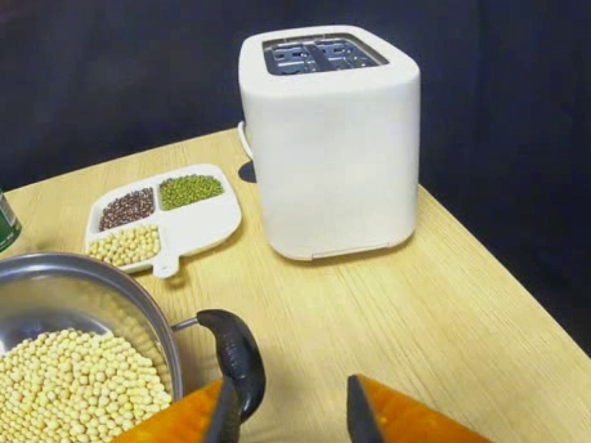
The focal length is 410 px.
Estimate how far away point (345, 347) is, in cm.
24.1
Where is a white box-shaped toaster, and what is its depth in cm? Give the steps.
Location: (336, 142)
Opposite edges: (248, 146), (420, 138)
Size in pixels = √((420 - 248)² + (146 - 138)²) = 172 px
Physical size ≈ 11.2 cm
Distance = focal length × physical size / size in pixels = 410 × 11.2 / 172 = 26.7 cm
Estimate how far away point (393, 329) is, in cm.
24.7
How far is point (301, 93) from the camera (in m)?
0.231
